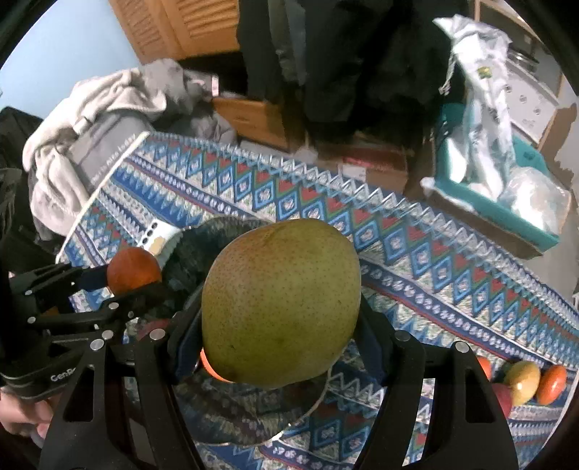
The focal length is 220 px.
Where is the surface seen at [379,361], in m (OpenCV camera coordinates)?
(0.035, 0.046, 0.064)

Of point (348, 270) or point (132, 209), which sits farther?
point (132, 209)

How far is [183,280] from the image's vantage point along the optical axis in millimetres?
278

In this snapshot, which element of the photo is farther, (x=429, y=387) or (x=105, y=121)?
(x=105, y=121)

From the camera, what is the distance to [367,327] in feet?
0.26

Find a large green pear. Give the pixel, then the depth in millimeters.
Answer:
[282,300], 73 millimeters

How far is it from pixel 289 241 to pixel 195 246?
243 millimetres

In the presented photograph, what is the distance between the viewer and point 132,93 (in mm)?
363

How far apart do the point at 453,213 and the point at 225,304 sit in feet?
1.32

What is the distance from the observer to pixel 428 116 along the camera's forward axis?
0.34 m

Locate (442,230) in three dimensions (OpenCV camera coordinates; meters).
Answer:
(0.189, -0.004, 0.211)

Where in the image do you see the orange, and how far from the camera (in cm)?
[134, 270], 13.9 cm

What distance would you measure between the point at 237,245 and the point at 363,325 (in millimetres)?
62

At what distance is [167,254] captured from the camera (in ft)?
0.95

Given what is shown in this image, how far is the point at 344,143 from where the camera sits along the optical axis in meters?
0.65

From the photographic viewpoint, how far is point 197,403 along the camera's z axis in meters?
0.19

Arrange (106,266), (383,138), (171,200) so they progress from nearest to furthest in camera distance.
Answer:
(106,266), (171,200), (383,138)

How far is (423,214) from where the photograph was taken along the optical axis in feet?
0.73

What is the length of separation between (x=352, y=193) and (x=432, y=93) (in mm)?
298
